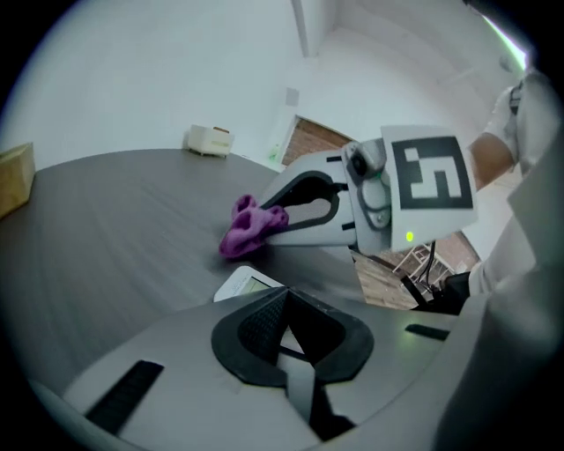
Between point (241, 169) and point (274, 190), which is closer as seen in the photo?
point (274, 190)

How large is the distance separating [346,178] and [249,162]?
2.666ft

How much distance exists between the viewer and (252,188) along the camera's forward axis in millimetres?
388

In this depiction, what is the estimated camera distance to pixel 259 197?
0.345m

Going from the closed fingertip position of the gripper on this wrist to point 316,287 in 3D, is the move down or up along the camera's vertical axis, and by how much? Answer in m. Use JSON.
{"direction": "down", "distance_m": 0.027}

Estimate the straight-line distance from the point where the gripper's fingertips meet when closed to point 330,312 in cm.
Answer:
4.7

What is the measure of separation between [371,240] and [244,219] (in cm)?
11.6

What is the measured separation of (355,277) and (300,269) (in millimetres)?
110

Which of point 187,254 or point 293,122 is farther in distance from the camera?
point 293,122

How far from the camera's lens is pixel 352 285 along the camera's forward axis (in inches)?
7.21

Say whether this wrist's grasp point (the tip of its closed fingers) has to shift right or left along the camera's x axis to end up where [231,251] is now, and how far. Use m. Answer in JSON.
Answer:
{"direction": "left", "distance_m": 0.061}

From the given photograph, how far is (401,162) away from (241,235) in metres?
0.142

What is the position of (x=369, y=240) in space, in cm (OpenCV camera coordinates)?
(7.2, 1.4, 10.0)

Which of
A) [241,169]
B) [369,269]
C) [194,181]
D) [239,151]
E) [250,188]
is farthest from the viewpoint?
[369,269]

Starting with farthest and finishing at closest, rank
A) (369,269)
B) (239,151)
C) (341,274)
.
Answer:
(369,269) > (239,151) > (341,274)

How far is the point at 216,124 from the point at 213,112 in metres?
0.080

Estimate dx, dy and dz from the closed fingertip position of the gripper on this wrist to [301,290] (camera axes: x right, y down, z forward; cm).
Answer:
(1.3, 2.4, 3.6)

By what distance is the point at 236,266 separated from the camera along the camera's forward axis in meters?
0.139

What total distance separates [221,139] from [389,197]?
719 millimetres

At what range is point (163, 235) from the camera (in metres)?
0.126

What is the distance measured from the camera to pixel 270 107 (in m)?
1.030

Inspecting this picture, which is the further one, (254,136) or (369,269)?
(369,269)

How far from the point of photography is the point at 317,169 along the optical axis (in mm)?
123

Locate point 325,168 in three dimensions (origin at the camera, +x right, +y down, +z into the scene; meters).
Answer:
(0.040, -0.054, 0.120)

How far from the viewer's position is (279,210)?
138 mm

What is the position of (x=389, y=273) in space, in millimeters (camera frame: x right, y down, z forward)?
(1805, 839, 1834)

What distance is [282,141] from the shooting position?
1.474m
